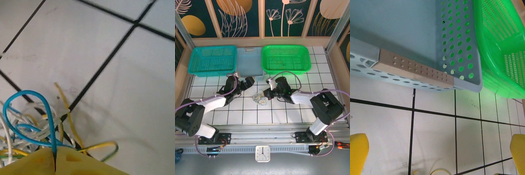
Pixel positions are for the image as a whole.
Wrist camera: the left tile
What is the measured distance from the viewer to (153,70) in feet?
0.535

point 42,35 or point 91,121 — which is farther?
point 42,35

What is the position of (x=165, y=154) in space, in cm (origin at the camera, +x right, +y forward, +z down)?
(4.5, 14.4, 4.0)

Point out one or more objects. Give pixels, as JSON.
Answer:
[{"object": "cables", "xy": [21, 129]}]

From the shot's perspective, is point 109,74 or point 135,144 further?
point 109,74

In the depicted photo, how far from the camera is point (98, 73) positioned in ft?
0.580

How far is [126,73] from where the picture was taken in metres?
0.169

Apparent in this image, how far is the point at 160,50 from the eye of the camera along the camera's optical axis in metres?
0.166

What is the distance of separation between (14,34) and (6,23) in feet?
0.079

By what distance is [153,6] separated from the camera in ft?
0.586

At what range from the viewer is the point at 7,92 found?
0.202m

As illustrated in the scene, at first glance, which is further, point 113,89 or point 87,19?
point 87,19

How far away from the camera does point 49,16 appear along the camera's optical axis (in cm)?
21.4

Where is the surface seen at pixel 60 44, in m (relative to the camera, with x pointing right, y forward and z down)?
(-0.024, 0.198, -0.038)

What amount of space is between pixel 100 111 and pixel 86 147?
2.7 cm

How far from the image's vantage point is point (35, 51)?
20.6 centimetres

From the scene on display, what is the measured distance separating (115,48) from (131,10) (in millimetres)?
35

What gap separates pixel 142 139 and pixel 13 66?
13.1 centimetres
